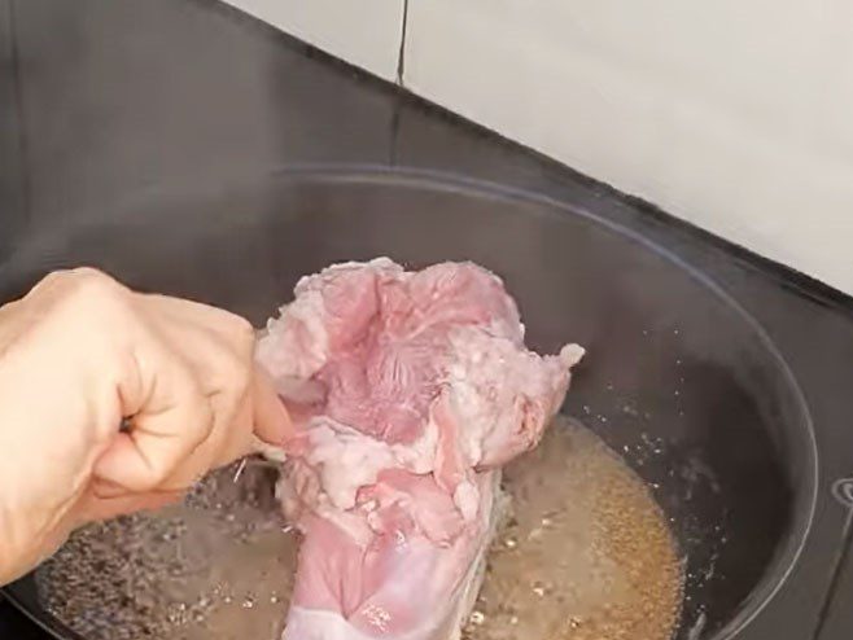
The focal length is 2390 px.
Estimate the distance from the camera to the boiling water at pixel (x=517, y=626).
The distance from the camera to the boiling water at pixel (x=517, y=626) comes out to 33.6 inches.
How much distance separates the camera from the pink raw meat at pixel (x=394, y=469)?
The camera sees the pink raw meat at pixel (x=394, y=469) at a depth of 32.0 inches.
Quick check: how far is the boiling water at pixel (x=517, y=626) from the pink raw meat at pixel (x=394, y=469)?
The straight-line distance between the boiling water at pixel (x=517, y=626) and the pink raw meat at pixel (x=394, y=469) is 3.2 inches.
How far does the spot at (x=342, y=403) lie from the point of view of this shot?
The estimated depth of the spot at (x=342, y=403) from the camera is 33.3 inches.
